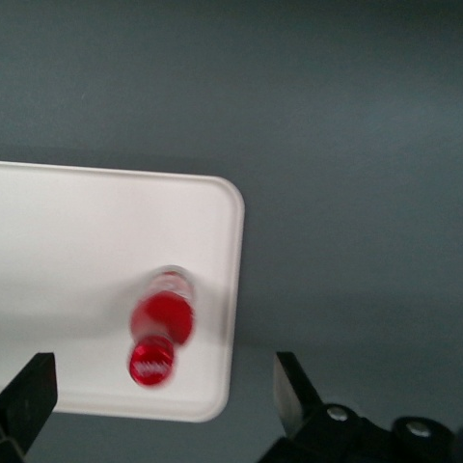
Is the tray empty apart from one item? Yes, there is only one item on the tray.
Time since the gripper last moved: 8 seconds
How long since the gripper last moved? The gripper last moved 8 seconds ago.
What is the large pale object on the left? A white tray
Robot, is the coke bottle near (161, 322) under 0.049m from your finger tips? nope
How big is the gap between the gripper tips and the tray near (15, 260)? roughly 0.298m
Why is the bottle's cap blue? The bottle's cap is actually red, not blue.
